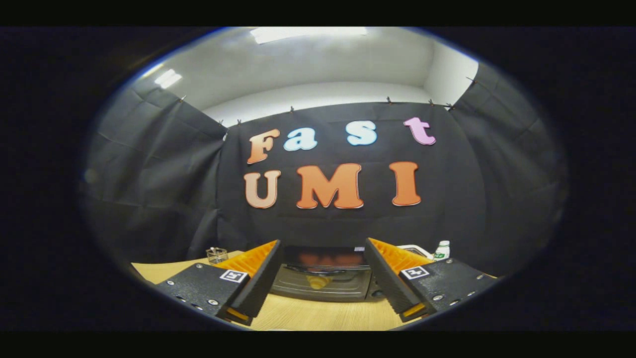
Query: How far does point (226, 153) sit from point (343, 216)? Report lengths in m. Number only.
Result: 0.976
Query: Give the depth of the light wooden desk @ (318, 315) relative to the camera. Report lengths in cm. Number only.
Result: 27.6
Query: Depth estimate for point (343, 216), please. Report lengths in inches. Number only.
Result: 30.9
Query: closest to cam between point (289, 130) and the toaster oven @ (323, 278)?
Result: toaster oven @ (323, 278)
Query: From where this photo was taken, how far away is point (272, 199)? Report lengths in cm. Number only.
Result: 93.8
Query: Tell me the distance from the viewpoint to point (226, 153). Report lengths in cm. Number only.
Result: 102.3
